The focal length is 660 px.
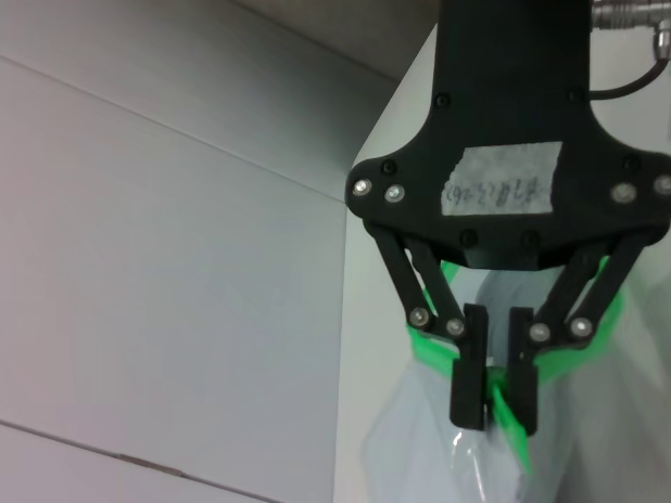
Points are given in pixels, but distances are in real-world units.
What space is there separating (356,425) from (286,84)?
0.57 m

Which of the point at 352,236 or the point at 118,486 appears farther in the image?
the point at 352,236

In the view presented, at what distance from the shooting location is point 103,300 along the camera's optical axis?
56.7cm

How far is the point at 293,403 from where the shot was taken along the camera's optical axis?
23.22 inches

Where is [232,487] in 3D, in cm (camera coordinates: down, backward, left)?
(18.2, -51.1, 7.9)

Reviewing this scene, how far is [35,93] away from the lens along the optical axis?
0.70m

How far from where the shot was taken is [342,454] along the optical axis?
55.0 centimetres

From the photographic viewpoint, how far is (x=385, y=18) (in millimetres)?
1033

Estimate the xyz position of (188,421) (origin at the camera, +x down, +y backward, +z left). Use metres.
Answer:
(0.136, -0.528, 0.117)

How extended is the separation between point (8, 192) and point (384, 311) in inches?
13.89

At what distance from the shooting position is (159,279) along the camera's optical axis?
61.3 centimetres

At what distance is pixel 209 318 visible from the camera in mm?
610

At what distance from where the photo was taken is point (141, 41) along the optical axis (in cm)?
84.8

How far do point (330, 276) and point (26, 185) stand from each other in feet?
1.04

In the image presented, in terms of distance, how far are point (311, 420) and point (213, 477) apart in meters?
0.11

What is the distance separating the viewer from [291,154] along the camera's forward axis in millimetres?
848

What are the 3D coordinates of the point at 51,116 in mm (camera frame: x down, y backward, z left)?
(-140, -686, 293)

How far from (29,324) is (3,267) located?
0.06m

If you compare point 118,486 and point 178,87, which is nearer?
point 118,486

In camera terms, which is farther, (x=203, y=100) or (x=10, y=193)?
(x=203, y=100)

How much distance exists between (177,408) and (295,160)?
402 mm
